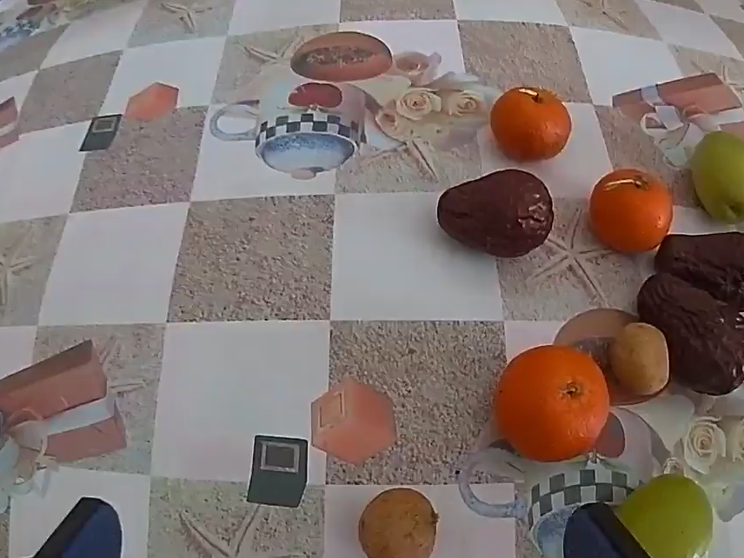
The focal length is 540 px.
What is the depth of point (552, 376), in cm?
15.4
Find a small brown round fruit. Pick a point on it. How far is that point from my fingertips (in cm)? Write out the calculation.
Where the fingertips would meet: at (336, 484), depth ~ 13.1 cm
Small brown round fruit: at (398, 524), depth ~ 14.9 cm
Ahead = object depth - fingertip depth = 14.9 - 13.1 = 1.8 cm
Right of the fingertips ~ 1.8 cm
Down from the fingertips ~ 1.7 cm
Distance = sqrt(ahead**2 + right**2 + down**2) = sqrt(1.8**2 + 1.8**2 + 1.7**2) = 3.1 cm
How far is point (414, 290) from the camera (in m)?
0.200
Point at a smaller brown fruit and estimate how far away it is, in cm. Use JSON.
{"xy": [640, 363], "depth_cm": 16.4}
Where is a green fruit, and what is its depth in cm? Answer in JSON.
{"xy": [727, 167], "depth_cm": 17.8}
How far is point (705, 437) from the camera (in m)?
0.170
